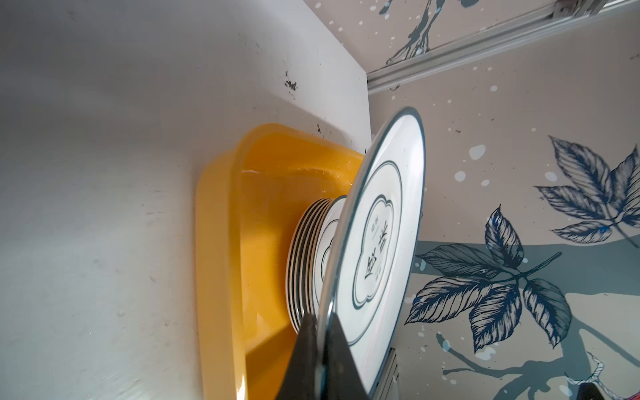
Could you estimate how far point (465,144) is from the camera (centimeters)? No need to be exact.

53 cm.

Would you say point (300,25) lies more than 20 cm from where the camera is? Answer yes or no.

yes

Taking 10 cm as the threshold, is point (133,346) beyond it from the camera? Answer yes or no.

yes

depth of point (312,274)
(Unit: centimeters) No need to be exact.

Depth: 23 cm.

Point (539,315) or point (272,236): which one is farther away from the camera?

Point (539,315) sits farther back.

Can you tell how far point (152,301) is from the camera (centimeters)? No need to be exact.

About 16 cm.

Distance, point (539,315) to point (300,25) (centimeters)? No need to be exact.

Looks like 70 cm.

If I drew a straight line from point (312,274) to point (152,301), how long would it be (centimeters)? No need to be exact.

approx 13 cm

